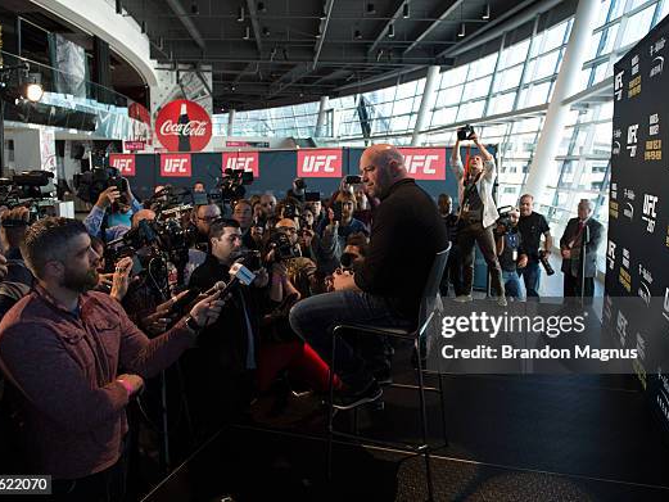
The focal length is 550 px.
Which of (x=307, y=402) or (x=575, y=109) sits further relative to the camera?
(x=575, y=109)

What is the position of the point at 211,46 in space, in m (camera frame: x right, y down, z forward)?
(-4.13, -6.86, 18.69)

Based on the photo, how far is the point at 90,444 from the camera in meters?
1.83

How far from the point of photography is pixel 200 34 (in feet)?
56.0

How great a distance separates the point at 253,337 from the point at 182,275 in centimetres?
81

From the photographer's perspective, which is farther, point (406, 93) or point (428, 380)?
point (406, 93)

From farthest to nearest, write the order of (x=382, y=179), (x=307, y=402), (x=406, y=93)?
(x=406, y=93) → (x=307, y=402) → (x=382, y=179)

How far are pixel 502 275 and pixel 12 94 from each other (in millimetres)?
6138

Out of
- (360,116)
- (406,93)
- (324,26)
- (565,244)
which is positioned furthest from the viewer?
(360,116)

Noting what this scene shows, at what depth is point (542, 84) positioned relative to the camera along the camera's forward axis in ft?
40.4

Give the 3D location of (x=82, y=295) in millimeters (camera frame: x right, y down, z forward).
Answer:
(-888, 159, 1984)

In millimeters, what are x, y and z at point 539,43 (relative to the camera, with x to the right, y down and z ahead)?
(4808, -4867, 12713)

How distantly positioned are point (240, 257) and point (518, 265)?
407 centimetres

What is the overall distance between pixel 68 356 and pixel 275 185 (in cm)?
814

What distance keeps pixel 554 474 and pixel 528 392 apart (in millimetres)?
1044

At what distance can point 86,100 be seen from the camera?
13372 mm

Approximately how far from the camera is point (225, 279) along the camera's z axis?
2950 mm

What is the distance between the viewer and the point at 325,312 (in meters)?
2.60

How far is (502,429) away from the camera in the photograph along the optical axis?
10.5ft

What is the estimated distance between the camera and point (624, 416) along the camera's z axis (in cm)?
336

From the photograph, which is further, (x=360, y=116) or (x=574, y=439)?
(x=360, y=116)

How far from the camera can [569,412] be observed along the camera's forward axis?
3400 millimetres

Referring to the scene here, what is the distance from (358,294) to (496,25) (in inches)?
562
